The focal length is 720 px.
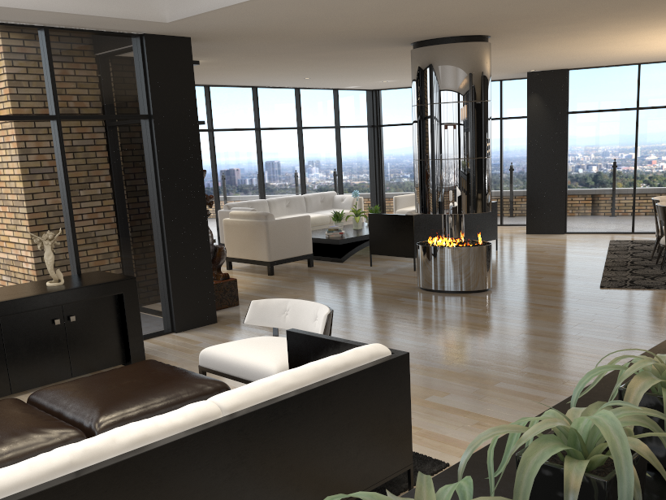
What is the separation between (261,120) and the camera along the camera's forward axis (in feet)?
41.7

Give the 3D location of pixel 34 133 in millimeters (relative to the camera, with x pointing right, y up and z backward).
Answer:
(-2427, 937, -6004)

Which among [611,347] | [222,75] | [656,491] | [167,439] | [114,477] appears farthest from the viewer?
[222,75]

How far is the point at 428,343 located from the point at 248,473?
11.9ft

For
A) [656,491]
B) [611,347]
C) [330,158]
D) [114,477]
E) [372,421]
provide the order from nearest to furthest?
[656,491] < [114,477] < [372,421] < [611,347] < [330,158]

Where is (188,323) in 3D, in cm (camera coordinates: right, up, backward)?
(-142, -72, -702)

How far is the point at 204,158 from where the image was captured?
11930 mm

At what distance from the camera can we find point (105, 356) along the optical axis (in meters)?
5.76

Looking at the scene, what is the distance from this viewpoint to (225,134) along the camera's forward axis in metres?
12.2

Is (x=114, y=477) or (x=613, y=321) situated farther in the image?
(x=613, y=321)

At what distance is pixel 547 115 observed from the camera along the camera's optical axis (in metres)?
12.2

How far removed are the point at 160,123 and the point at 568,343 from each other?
411cm

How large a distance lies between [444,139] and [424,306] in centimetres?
182

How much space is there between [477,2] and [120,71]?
10.2ft

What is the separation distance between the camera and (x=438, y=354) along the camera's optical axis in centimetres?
575

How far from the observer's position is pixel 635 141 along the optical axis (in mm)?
11771

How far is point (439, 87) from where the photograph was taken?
7762 millimetres

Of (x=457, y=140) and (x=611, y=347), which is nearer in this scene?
(x=611, y=347)

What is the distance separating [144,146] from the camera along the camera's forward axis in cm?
671

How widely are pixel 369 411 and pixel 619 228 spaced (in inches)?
402

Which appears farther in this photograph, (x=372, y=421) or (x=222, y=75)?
(x=222, y=75)

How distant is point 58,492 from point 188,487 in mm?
468

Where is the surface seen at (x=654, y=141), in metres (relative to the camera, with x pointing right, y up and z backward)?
(5.23, 1.76, -11.71)
